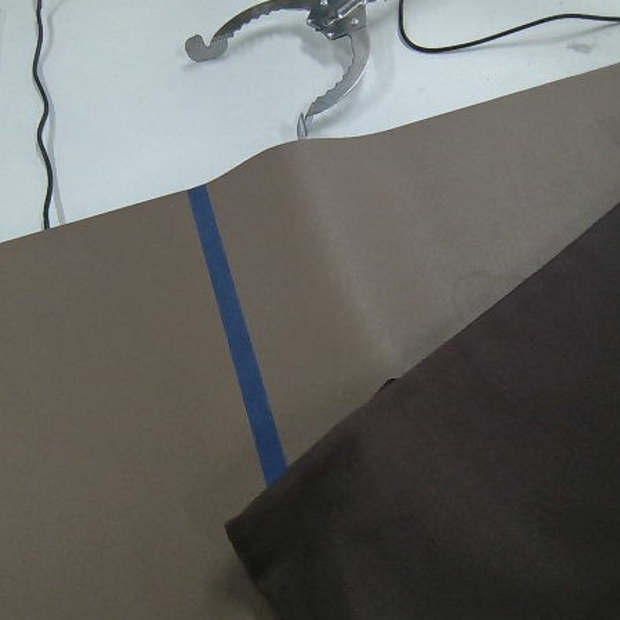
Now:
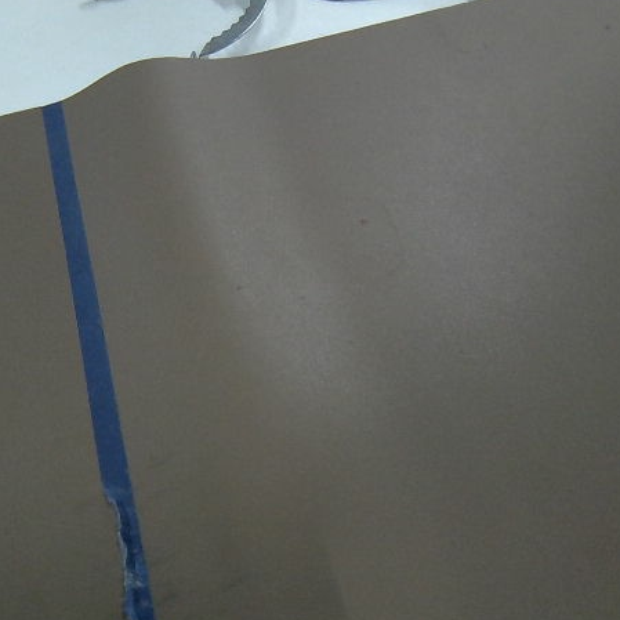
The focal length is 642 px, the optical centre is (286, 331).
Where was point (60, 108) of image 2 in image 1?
[205, 191]
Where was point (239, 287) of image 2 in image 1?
[399, 374]
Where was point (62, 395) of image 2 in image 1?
[238, 485]
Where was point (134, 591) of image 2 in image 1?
out of view
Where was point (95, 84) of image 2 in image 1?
[237, 168]
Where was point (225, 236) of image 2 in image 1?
[379, 322]
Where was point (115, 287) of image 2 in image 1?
[277, 375]
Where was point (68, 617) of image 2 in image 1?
out of view
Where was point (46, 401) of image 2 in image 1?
[223, 491]
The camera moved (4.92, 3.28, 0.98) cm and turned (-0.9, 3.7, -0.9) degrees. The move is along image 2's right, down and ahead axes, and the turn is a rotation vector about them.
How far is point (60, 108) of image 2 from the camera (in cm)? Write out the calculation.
Same point in image 1: (205, 191)
Lens distortion: small
With the camera's turn undone = (205, 191) rotated by (0.9, -3.7, 0.9) degrees = (164, 177)
Disparity in x = 164 - 60 = 104 px
Pixels from centre = 164 - 286 = -122 px
Depth = (focal length * move right - pixels from centre * move ahead) / disparity = (642 * 4.92 - (-122) * 0.98) / 104 = (3158.64 - (-119.56)) / 104 = 3278.2 / 104 = 31.5 cm
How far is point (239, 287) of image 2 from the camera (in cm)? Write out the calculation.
Same point in image 1: (399, 374)
Lens distortion: small
With the camera's turn undone = (399, 374) rotated by (0.9, -3.7, 0.9) degrees = (356, 365)
Disparity in x = 356 - 239 = 117 px
Pixels from centre = 356 - 286 = 70 px
Depth = (focal length * move right - pixels from centre * move ahead) / disparity = (642 * 4.92 - 70 * 0.98) / 117 = (3158.64 - 68.6) / 117 = 3090.04 / 117 = 26.4 cm
